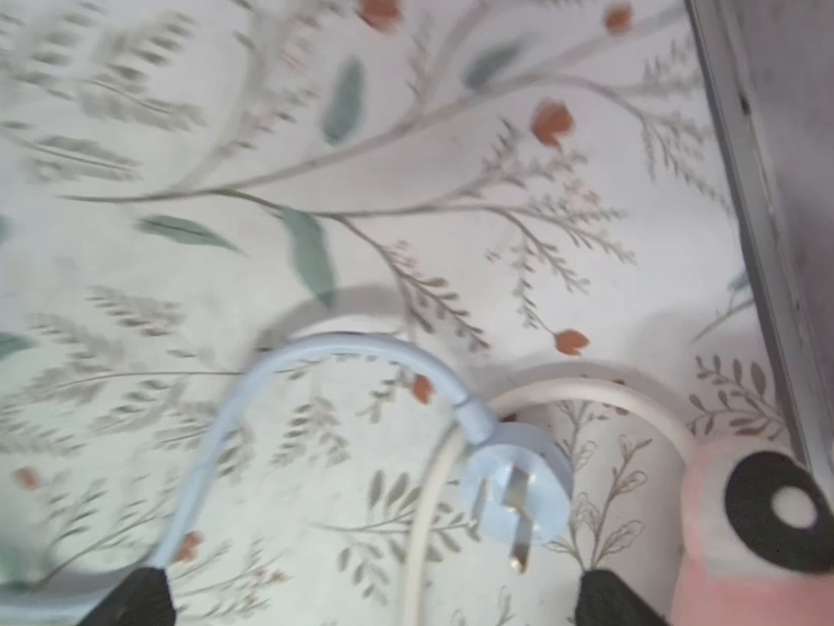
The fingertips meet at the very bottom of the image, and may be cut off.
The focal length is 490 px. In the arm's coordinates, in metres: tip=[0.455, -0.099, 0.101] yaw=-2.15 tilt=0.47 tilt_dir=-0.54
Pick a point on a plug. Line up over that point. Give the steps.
Plug: pixel (512, 499)
Spot straight below the gripper: (380, 466)
Error right in the image ≈ 0.044 m
Error up in the image ≈ -0.003 m
Image right, in the arm's axes = (cos(yaw), sin(yaw)) = (cos(-2.15), sin(-2.15)) = (-0.547, -0.837)
Image up, in the arm's axes = (-sin(yaw), cos(yaw)) = (0.837, -0.547)
Move = error right * image right + error up * image up = 0.044 * (-0.547, -0.837) + (-0.003) * (0.837, -0.547) = (-0.027, -0.035) m
Goal = tip + move = (0.455, -0.099) + (-0.027, -0.035) = (0.428, -0.134) m
Length of the move = sqrt((-0.027)^2 + (-0.035)^2) = 0.044 m
Lined up before moving (within 0.02 m)? 0.044 >= 0.02, so no
